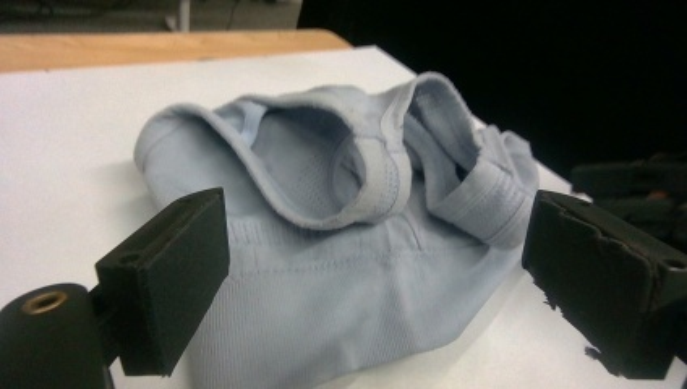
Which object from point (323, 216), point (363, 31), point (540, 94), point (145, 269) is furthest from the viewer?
point (363, 31)

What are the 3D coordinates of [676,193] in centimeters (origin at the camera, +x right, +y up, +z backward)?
(24.5, 0.1, -25.7)

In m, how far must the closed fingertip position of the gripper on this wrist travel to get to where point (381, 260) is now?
0.091

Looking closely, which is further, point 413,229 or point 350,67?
point 350,67

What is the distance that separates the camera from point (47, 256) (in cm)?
17.4

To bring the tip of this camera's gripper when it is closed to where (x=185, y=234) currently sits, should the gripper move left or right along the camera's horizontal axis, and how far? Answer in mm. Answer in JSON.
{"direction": "left", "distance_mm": 43}

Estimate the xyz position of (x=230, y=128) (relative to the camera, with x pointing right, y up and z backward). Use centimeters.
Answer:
(-6.4, 3.8, -20.1)

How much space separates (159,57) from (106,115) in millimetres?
141

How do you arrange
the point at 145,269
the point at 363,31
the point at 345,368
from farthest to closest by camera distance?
the point at 363,31 → the point at 345,368 → the point at 145,269

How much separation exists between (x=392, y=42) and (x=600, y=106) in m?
0.632

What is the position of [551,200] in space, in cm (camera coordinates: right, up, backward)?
(5.0, -0.1, -8.4)

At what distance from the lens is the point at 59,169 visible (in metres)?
0.211

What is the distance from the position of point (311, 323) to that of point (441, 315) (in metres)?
0.075

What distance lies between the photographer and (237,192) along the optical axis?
198 mm

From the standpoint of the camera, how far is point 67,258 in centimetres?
17.6

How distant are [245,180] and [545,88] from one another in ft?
2.222

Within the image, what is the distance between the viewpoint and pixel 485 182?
212mm

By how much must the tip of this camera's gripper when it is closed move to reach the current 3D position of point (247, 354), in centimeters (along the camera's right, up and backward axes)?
(-5.2, -6.3, -4.1)

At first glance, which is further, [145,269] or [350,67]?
[350,67]

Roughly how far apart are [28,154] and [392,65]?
0.417 m

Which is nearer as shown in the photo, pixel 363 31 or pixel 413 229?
pixel 413 229

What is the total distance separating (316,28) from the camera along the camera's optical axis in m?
1.391

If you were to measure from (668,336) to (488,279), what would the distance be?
16.2cm

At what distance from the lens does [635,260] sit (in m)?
0.063

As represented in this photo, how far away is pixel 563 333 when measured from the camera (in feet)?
0.807

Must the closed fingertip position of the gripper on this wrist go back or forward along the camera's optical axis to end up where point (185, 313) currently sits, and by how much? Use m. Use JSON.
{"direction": "back", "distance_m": 0.040}

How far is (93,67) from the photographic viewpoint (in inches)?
12.57
